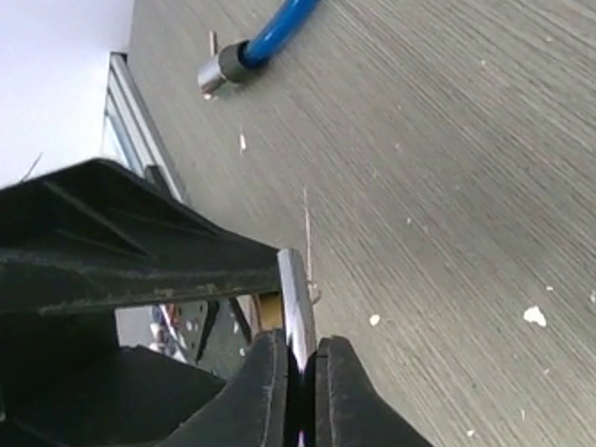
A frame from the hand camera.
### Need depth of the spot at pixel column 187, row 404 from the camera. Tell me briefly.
Depth: 204 mm.

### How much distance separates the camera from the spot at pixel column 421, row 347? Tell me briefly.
The depth is 309 mm.

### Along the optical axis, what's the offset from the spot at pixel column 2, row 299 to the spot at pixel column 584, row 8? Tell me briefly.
The spot at pixel column 584, row 8 is farther by 53 mm.

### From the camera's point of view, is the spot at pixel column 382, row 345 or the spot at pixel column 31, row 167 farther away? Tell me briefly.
the spot at pixel column 31, row 167

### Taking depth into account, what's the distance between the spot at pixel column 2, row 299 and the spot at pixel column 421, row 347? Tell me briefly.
Best guess: 190 mm.

